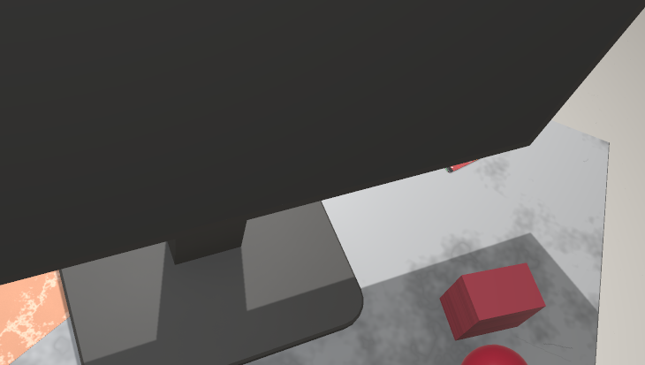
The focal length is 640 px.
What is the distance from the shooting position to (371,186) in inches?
19.68

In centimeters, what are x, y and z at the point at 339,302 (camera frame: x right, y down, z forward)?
(1.4, 9.7, 51.8)

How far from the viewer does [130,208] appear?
1.267 feet

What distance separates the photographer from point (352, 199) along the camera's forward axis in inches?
23.01

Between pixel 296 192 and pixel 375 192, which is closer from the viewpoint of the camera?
pixel 296 192

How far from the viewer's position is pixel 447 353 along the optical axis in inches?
20.64

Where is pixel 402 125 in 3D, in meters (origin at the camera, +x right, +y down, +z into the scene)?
(0.054, -0.039, 0.432)

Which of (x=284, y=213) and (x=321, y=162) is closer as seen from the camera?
(x=321, y=162)

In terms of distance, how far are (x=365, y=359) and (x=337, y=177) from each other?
0.153 meters

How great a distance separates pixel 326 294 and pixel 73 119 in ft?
0.909

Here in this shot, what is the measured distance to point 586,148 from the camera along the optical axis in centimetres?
67.8

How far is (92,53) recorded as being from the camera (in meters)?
0.269

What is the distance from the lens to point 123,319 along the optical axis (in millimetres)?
475

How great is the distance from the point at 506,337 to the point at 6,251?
391mm

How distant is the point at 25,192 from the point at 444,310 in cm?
34.8

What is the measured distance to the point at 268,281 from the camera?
515 millimetres

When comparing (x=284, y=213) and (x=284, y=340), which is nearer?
(x=284, y=340)

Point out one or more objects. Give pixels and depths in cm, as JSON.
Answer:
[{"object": "block", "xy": [491, 300], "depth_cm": 50.1}, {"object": "monitor", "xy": [234, 138], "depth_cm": 36.6}]
